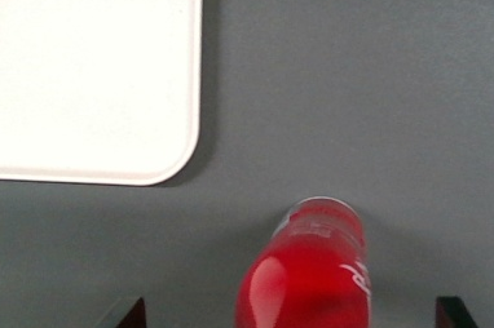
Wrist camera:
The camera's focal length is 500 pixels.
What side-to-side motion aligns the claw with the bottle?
I'd say 0.2in to the right.
